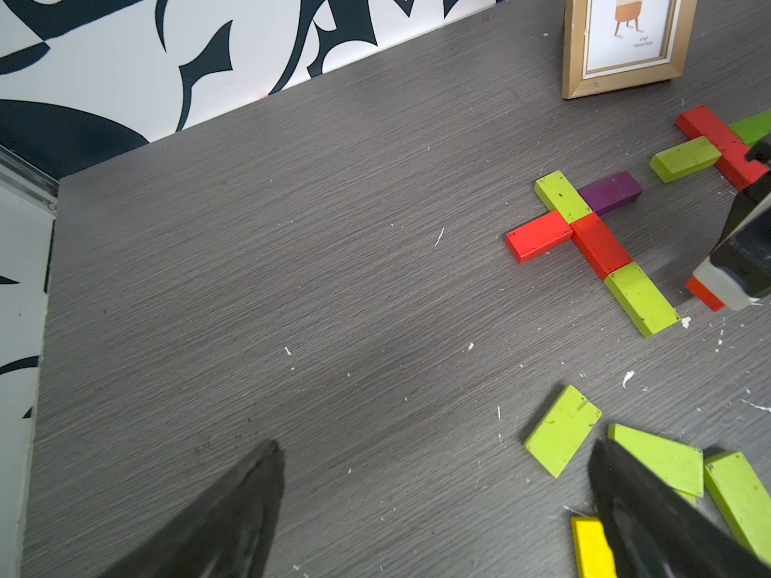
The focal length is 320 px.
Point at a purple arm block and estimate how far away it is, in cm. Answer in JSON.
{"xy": [613, 191], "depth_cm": 33.3}
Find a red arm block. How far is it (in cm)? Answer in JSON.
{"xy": [697, 121], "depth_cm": 36.0}
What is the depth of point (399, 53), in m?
0.507
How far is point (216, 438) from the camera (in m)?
0.287
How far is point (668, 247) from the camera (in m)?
0.315
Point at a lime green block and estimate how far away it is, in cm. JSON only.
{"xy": [568, 422], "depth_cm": 25.0}
